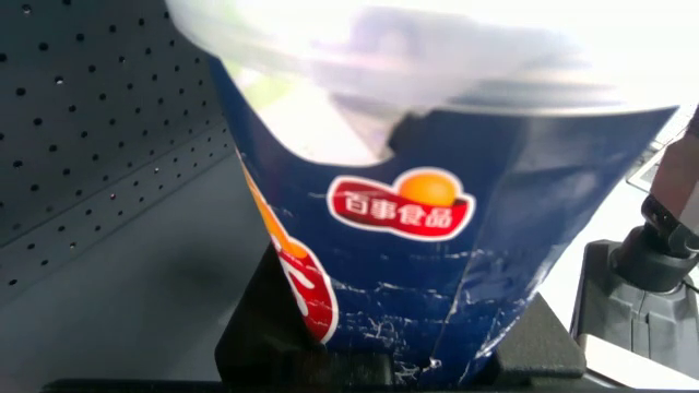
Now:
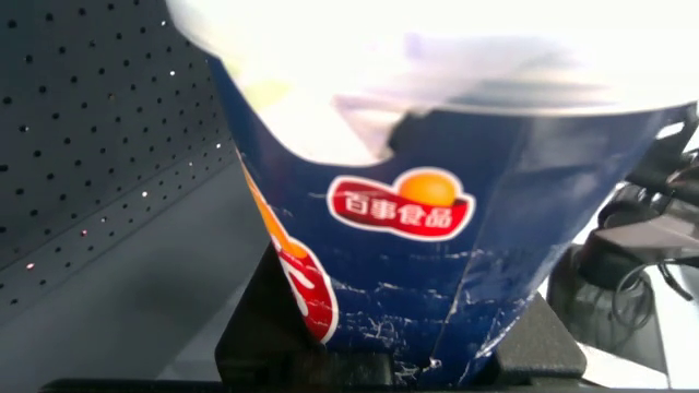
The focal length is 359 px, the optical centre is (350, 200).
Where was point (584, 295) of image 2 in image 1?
[622, 296]
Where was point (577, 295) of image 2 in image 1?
[612, 296]
